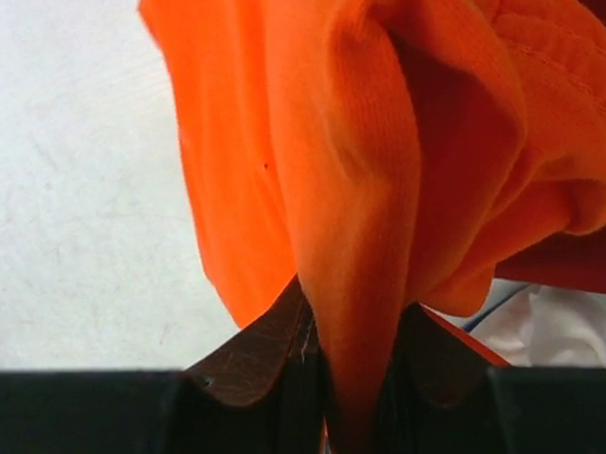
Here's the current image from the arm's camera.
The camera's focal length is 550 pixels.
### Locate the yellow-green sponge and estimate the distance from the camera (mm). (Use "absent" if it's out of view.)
absent

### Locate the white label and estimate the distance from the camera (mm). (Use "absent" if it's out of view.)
absent

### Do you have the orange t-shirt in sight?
yes

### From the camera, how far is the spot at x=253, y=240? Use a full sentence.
The picture puts the spot at x=253, y=240 at a depth of 186 millimetres.

